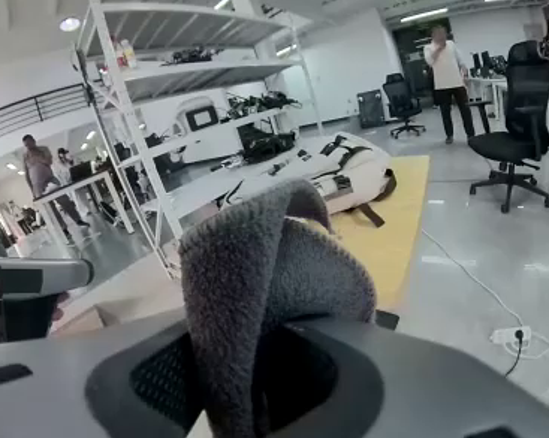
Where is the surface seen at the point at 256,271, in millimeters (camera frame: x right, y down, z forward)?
(-5, 15, 66)

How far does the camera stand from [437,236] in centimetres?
148.1

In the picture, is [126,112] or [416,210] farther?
[126,112]

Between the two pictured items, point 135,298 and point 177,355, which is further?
point 135,298

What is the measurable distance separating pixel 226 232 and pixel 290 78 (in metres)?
6.623

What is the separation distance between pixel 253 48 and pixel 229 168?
1702 millimetres

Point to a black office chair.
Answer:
[512, 159]

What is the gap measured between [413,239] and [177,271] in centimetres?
166.8

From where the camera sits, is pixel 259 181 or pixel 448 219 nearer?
pixel 259 181

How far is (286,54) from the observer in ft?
16.303

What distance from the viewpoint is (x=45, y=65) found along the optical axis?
3133mm

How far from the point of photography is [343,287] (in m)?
0.095

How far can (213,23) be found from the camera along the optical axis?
1.354 metres

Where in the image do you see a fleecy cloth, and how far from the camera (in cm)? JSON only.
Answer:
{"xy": [259, 280], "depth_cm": 6.7}

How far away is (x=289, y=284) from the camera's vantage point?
0.087 metres

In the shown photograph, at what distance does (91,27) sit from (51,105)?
19.152ft

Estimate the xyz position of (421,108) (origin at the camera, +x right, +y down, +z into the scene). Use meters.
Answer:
(2.779, -1.948, 3.603)

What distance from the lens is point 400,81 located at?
3549 millimetres

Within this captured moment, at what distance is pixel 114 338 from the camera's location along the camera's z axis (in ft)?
0.205
